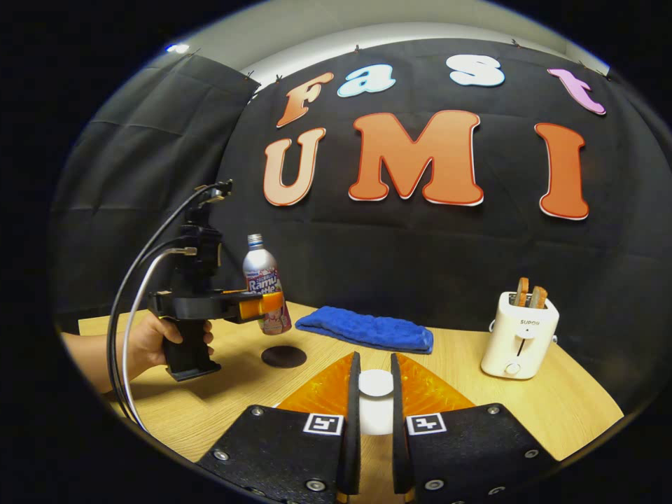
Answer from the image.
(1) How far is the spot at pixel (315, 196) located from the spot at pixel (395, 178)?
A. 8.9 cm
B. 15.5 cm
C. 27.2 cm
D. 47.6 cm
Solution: C. 27.2 cm
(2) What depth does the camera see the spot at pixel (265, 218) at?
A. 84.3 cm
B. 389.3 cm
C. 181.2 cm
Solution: A. 84.3 cm
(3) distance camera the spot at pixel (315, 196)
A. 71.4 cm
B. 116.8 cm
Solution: A. 71.4 cm
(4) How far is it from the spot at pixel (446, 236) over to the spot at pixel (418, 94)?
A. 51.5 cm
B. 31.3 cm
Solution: A. 51.5 cm
